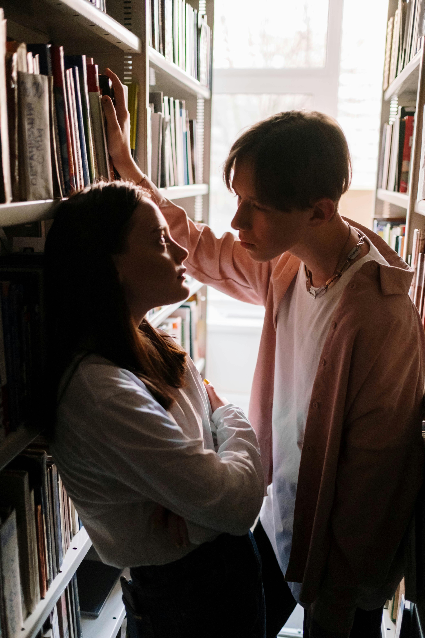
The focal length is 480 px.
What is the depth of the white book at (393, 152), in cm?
213.9
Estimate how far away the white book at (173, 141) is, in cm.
189.5
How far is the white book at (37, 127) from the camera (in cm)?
80.8
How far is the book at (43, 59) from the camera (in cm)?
84.6
